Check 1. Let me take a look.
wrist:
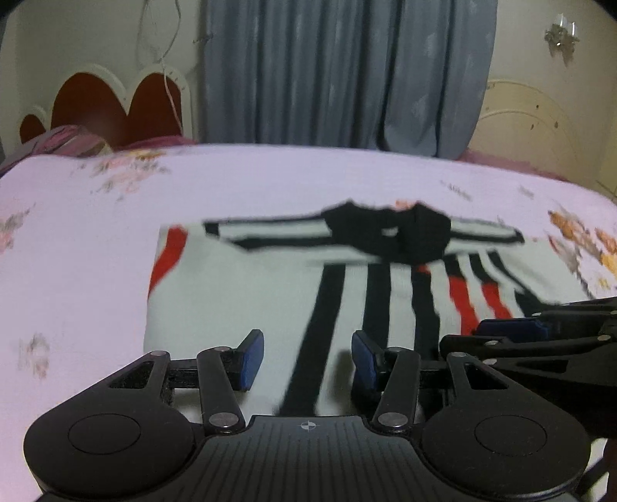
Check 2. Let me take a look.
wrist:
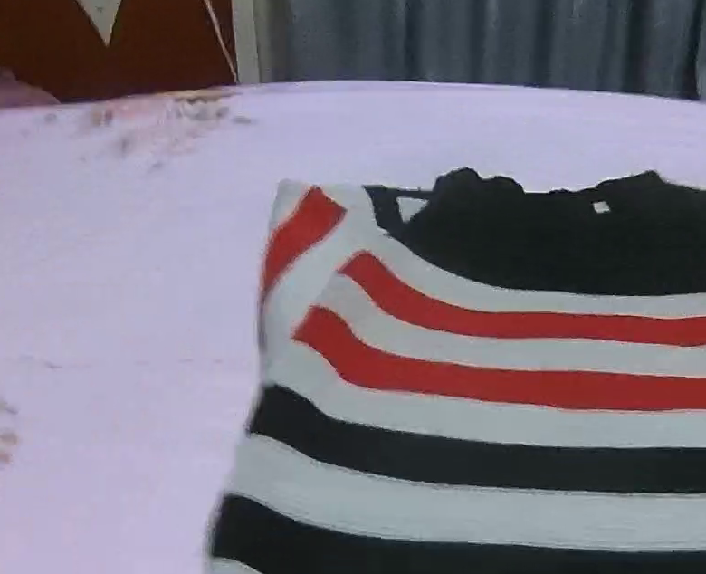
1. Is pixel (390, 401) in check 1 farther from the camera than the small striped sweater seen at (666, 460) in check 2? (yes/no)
No.
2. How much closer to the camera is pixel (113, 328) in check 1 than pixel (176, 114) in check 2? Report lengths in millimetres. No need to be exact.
344 millimeters.
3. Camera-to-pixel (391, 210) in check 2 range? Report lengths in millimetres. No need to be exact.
~323 millimeters.
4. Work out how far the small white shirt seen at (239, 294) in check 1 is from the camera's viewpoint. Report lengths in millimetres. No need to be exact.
~203 millimeters.
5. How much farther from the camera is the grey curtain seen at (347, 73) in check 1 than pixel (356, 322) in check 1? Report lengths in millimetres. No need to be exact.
~972 millimeters.
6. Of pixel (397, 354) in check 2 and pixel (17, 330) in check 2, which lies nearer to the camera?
Pixel (397, 354) in check 2.
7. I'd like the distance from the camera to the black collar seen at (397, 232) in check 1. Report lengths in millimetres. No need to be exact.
~278 millimeters.
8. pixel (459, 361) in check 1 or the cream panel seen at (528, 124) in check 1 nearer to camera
Pixel (459, 361) in check 1.
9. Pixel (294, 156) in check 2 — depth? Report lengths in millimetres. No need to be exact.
~418 millimeters.
